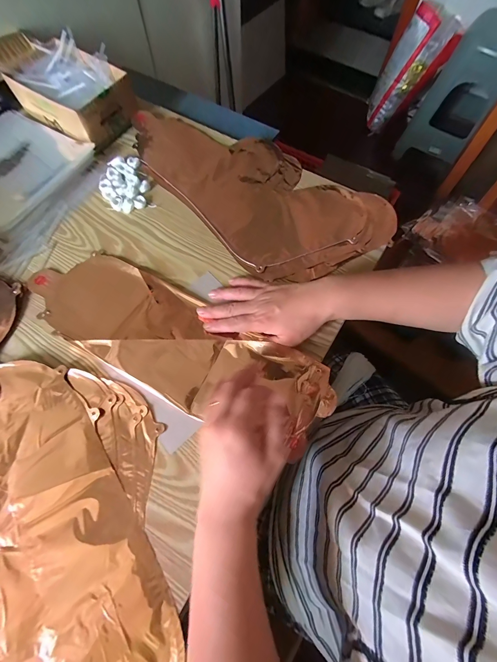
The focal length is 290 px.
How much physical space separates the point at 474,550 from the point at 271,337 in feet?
0.817

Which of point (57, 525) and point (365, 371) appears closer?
point (57, 525)

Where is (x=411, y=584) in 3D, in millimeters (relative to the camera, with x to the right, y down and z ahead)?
(109, 169, 190)

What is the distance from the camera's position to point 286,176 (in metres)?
0.501

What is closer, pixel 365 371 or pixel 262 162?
pixel 262 162

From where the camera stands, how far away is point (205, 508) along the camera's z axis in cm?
25.3

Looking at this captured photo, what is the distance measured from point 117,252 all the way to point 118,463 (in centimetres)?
30.4

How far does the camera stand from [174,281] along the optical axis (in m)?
0.419

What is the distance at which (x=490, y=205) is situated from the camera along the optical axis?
0.777 m

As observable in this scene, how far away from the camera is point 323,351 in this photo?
1.237ft

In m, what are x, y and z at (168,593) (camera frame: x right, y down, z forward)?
(-0.080, 0.263, 0.286)

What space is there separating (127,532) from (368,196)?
577mm

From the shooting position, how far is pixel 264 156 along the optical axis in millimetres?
522

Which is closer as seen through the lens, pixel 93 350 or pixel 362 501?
pixel 362 501

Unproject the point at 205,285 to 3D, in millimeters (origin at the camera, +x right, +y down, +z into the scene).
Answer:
(-63, -67, 418)

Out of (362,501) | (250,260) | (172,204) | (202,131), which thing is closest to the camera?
(362,501)

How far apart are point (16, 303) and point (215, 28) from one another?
3.823 ft

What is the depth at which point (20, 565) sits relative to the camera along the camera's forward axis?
0.297 m

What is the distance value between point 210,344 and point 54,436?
21.4 centimetres

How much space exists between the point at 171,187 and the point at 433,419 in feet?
1.654

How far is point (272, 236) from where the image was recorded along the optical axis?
17.17 inches

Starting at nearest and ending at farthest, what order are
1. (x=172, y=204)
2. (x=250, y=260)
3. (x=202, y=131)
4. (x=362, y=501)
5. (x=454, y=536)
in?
(x=454, y=536)
(x=362, y=501)
(x=250, y=260)
(x=172, y=204)
(x=202, y=131)

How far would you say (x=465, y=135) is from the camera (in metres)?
1.558
